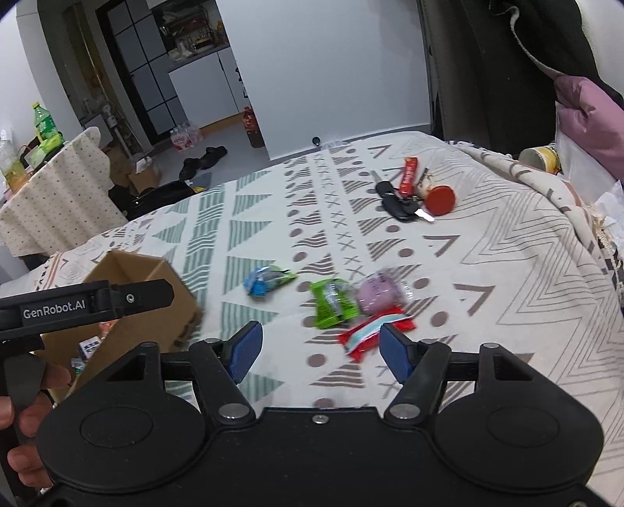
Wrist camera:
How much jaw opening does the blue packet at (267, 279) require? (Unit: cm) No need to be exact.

Around 3cm.

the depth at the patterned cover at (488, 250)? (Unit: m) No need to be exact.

Around 0.29m.

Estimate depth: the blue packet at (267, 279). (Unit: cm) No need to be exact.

Around 32cm.

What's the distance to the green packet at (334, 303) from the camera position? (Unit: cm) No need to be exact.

Around 28cm.

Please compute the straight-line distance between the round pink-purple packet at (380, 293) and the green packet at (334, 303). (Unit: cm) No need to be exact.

Around 5cm.

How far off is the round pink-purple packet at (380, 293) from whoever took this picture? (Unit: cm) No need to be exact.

Around 28cm.

